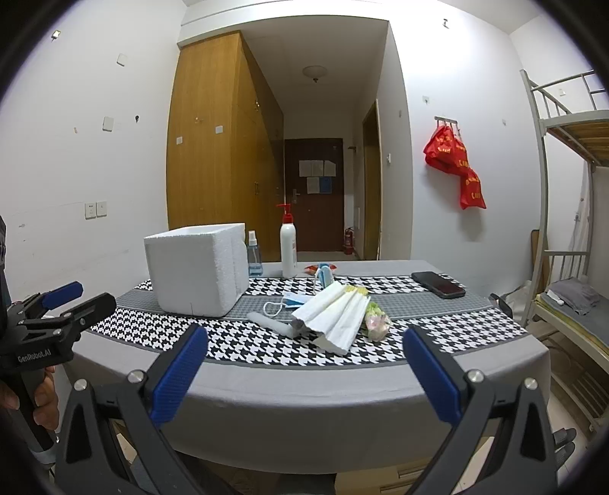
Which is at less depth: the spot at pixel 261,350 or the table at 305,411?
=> the table at 305,411
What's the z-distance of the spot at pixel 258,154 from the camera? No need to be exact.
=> 2.3 m
